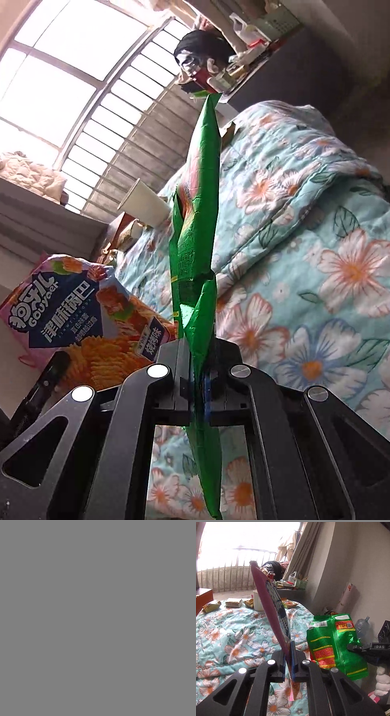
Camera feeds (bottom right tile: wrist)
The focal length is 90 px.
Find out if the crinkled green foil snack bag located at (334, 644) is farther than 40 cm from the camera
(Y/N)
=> N.
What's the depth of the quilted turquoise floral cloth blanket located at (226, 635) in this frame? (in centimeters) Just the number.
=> 21.7
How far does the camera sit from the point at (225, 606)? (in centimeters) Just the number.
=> 34.3
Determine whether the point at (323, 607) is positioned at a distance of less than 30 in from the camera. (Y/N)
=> N.
